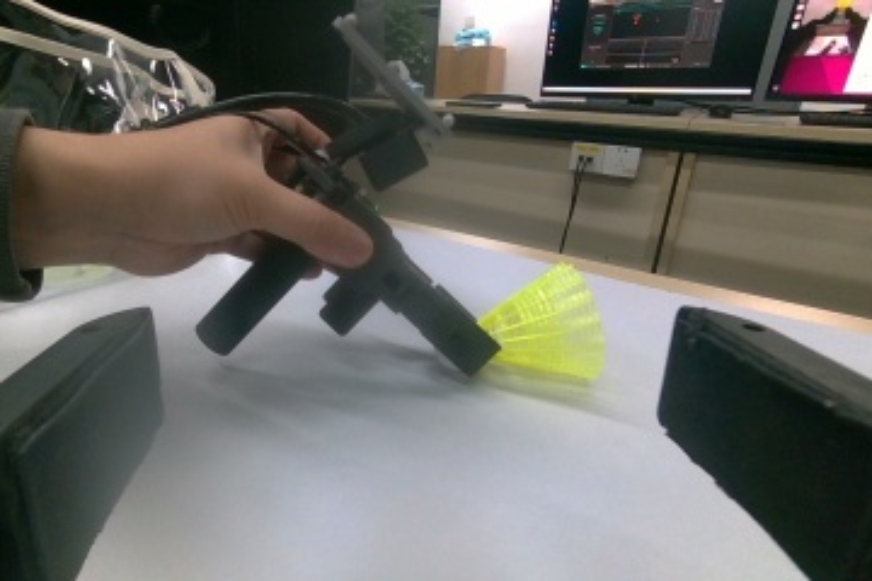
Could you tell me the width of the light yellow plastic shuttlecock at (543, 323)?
5.0 centimetres.
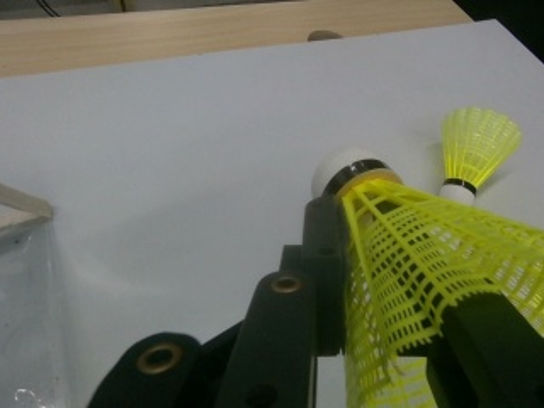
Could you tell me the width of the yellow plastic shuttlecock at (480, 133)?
5.0 centimetres.
